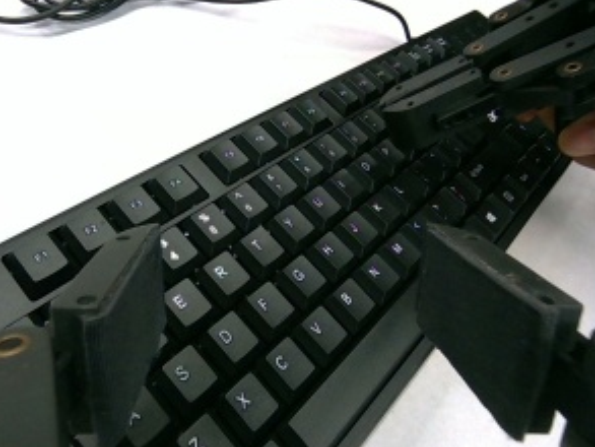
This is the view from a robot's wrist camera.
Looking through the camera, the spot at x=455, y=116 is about 20.0 centimeters away.
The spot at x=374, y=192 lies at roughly 21.5 centimeters from the camera.
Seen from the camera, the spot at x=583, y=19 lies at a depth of 20.2 centimeters.
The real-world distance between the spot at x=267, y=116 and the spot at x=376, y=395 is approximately 13.3 centimeters.
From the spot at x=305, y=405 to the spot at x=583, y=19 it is 20.0 centimeters.
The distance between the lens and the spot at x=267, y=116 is 21.5 centimeters.
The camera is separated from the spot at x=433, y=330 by 10.0 centimeters.
